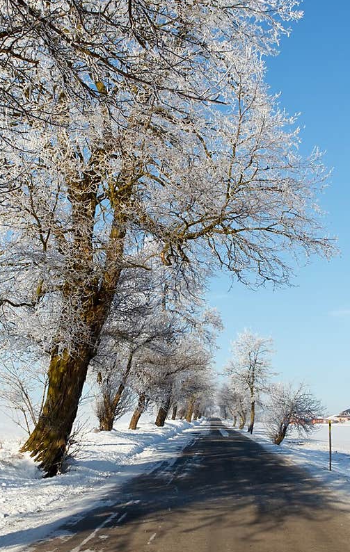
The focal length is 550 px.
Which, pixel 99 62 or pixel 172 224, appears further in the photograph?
pixel 172 224

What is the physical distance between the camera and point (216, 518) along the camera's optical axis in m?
7.88

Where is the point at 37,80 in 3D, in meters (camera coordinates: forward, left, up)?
(5.67, 1.38, 1.95)

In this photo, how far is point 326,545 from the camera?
6.49 meters

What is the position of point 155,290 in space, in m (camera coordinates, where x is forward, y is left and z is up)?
(14.94, 0.53, -0.41)

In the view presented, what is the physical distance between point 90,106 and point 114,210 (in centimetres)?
747

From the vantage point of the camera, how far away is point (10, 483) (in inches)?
384

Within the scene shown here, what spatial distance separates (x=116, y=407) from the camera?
28756 mm

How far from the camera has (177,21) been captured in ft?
18.4

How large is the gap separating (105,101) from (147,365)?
28.8m

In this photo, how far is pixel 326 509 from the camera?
903 cm

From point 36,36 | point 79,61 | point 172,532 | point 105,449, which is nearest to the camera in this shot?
point 36,36

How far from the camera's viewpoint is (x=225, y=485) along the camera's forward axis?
11429 millimetres

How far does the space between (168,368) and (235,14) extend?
3044 centimetres

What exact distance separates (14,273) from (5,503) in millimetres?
5154

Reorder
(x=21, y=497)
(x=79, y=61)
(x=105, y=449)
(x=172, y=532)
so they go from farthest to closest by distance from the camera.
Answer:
(x=105, y=449), (x=21, y=497), (x=172, y=532), (x=79, y=61)

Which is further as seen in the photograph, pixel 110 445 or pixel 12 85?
pixel 110 445

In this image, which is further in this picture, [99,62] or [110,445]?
[110,445]

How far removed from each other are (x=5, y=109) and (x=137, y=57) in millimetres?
1353

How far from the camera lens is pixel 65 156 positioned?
11147 millimetres

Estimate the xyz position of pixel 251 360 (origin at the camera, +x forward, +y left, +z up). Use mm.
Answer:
(62945, -8913, -9903)

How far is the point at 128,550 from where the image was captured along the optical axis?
588cm

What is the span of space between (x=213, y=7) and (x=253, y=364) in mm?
57371
